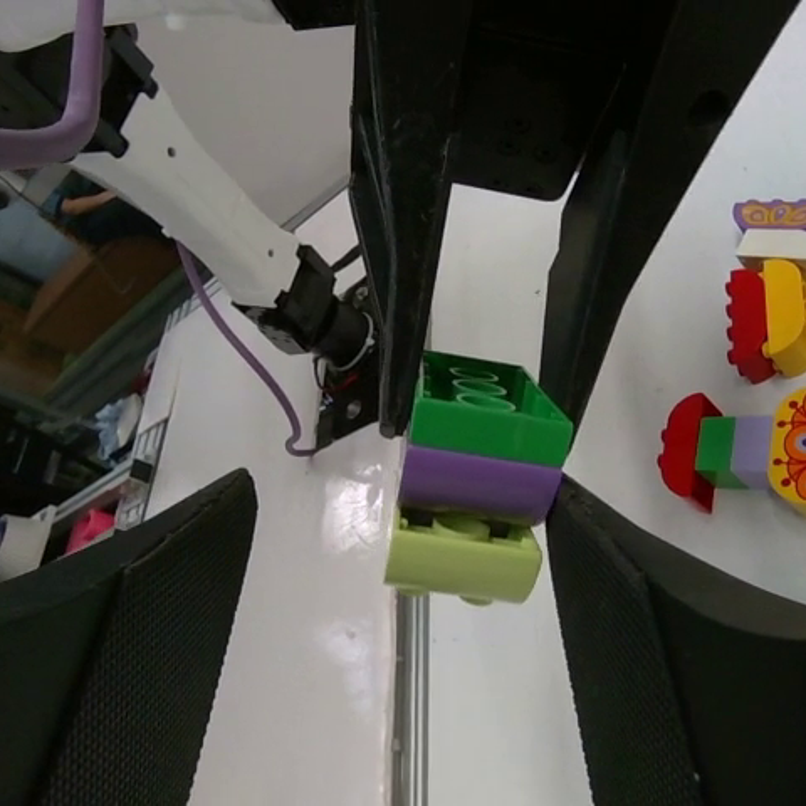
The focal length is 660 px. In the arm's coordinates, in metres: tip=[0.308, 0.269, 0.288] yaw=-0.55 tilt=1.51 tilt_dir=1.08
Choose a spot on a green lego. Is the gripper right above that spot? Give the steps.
Green lego: at (477, 407)
Spot straight below the gripper: (776, 685)
Gap right in the picture ~ 0.031 m, after correcting for the viewing angle (in raw pixels, the point is left of the landing spot)
Gap up in the picture ~ 0.004 m
Picture right, in the arm's axes = (cos(yaw), sin(yaw)) = (cos(-0.55), sin(-0.55)) = (0.853, -0.523)
Picture up, in the arm's axes = (-sin(yaw), cos(yaw)) = (0.523, 0.853)
Move = gap right * picture right + gap up * picture up = 0.031 * (0.853, -0.523) + 0.004 * (0.523, 0.853) = (0.029, -0.013) m
Target = tip + move = (0.308, 0.269) + (0.029, -0.013) = (0.337, 0.256) m
Length of the move = sqrt(0.029**2 + (-0.013)**2) = 0.032 m
Lined up (within 0.02 m)? 0.032 >= 0.02, so no
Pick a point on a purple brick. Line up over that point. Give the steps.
Purple brick: at (444, 479)
Spot straight below the gripper: (776, 685)
Gap right in the picture ~ 0.019 m, after correcting for the viewing angle (in raw pixels, the point is left of the landing spot)
Gap up in the picture ~ -0.007 m, after correcting for the viewing angle (in raw pixels, the point is above the landing spot)
Picture right, in the arm's axes = (cos(yaw), sin(yaw)) = (cos(-0.55), sin(-0.55)) = (0.853, -0.523)
Picture up, in the arm's axes = (-sin(yaw), cos(yaw)) = (0.523, 0.853)
Move = gap right * picture right + gap up * picture up = 0.019 * (0.853, -0.523) + (-0.007) * (0.523, 0.853) = (0.013, -0.016) m
Target = tip + move = (0.308, 0.269) + (0.013, -0.016) = (0.321, 0.253) m
Length of the move = sqrt(0.013**2 + (-0.016)**2) = 0.021 m
Lined up already (within 0.02 m)? 0.021 >= 0.02, so no
